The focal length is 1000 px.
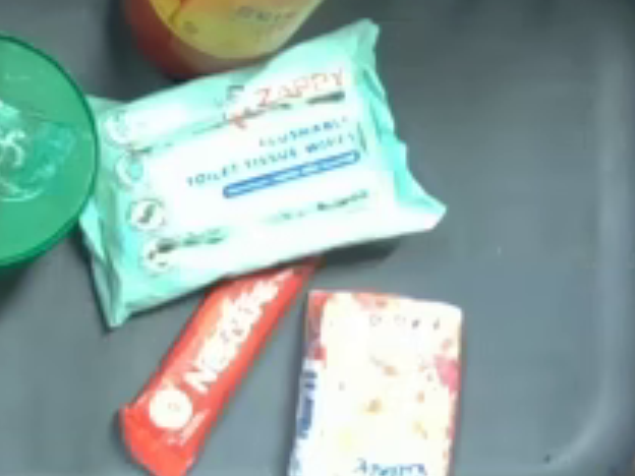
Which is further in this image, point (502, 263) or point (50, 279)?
point (502, 263)

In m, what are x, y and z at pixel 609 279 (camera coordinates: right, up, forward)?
(0.120, -0.018, 0.435)

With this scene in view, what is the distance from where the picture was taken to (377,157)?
357 millimetres

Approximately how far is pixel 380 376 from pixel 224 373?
0.188ft

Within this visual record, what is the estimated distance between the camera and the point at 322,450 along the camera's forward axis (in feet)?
1.186

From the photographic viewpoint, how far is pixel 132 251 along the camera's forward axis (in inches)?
13.33

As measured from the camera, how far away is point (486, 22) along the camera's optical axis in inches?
16.62

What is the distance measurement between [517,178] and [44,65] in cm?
21.9

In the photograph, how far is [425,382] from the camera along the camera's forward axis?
1.231 feet

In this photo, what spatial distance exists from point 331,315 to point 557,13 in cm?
16.8

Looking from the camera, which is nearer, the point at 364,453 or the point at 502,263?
the point at 364,453

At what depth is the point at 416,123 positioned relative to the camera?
40.8 cm

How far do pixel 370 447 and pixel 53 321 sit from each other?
0.409 ft

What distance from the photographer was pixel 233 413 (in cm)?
36.9

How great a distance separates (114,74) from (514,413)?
21.0 cm

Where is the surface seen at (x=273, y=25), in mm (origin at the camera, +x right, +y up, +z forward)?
(-15, 65, 308)

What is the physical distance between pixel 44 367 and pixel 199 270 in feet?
0.219

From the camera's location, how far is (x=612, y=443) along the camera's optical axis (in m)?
0.424

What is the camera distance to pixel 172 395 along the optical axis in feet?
1.157

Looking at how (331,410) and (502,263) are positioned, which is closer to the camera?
(331,410)

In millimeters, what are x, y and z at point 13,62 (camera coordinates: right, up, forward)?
(-85, 49, 270)
